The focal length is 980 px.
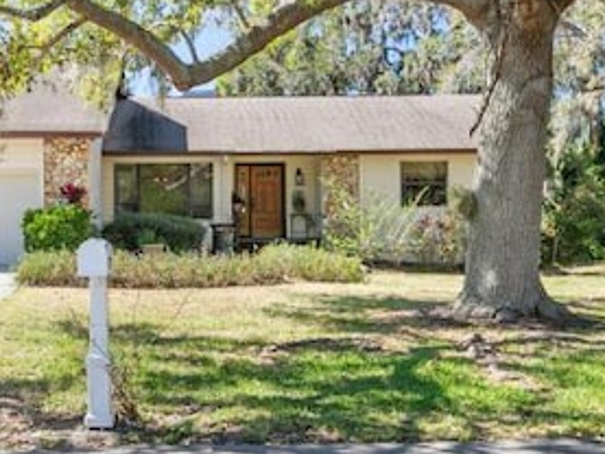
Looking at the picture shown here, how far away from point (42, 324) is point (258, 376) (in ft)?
12.7

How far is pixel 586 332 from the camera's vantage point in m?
11.1

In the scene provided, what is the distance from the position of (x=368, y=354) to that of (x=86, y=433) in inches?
150

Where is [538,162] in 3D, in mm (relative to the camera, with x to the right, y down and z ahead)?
(2645, -740, 11566)

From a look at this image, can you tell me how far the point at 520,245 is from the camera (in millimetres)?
11513

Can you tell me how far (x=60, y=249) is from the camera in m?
17.9

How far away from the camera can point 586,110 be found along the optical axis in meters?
24.9

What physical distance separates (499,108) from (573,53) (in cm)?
1140

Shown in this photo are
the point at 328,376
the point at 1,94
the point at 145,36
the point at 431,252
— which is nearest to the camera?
the point at 328,376

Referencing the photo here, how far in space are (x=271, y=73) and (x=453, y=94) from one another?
10.6 meters

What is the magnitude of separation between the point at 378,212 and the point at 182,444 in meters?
16.2

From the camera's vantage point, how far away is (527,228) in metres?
11.5

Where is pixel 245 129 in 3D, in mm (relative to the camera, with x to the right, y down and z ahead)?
(-1408, -2395, 24114)

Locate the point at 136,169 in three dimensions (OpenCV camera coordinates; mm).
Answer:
(-3992, -1392, 23302)

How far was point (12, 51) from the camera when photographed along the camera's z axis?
37.3ft

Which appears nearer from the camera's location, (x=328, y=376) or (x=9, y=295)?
(x=328, y=376)

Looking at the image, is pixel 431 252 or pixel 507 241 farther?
pixel 431 252

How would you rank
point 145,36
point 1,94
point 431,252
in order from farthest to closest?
1. point 431,252
2. point 1,94
3. point 145,36

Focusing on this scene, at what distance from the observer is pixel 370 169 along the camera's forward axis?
2367 cm

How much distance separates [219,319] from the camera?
40.3 ft

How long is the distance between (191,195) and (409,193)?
5.23 m

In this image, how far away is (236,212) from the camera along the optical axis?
23.8 m

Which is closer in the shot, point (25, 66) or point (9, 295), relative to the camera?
point (25, 66)
